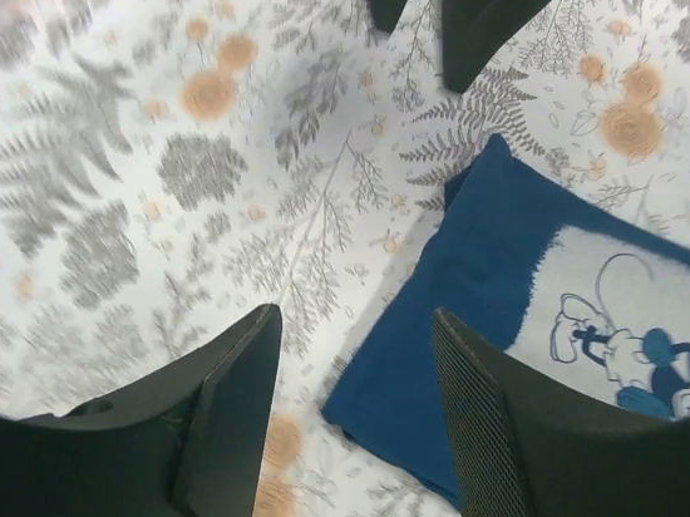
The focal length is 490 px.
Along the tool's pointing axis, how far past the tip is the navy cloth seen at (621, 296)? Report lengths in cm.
about 9.6 cm

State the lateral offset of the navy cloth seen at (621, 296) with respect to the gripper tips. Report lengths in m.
right by 0.166 m

